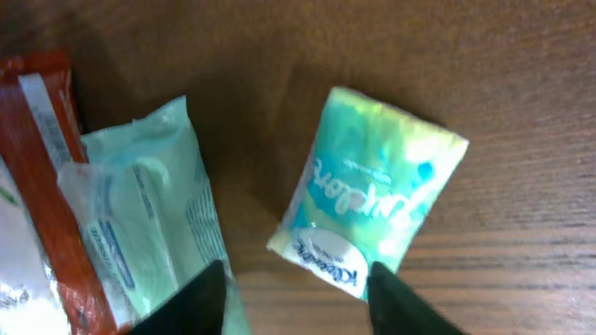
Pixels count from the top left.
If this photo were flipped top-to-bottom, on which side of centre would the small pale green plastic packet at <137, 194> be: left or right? left
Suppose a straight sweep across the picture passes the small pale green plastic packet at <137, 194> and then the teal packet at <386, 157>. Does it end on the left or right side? right
